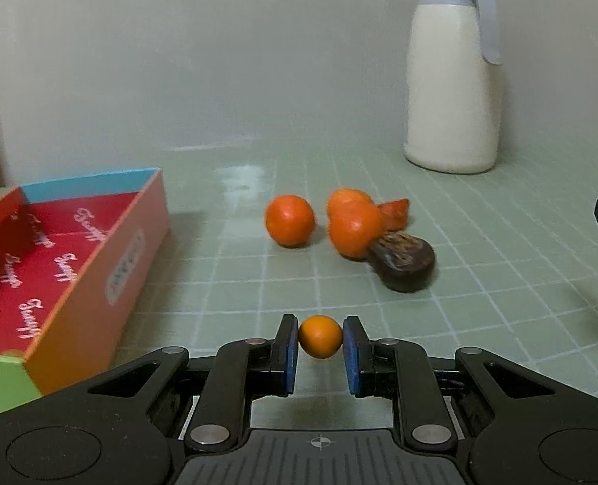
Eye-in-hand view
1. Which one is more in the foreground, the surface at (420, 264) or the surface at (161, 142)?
the surface at (420, 264)
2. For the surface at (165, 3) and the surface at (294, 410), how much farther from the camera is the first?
approximately 28.9 cm
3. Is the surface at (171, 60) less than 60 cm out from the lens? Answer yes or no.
yes
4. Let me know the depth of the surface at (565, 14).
approximately 42.7 cm
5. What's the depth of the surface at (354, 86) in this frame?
approximately 51.1 cm
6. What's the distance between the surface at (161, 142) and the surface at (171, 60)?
approximately 12.9 cm
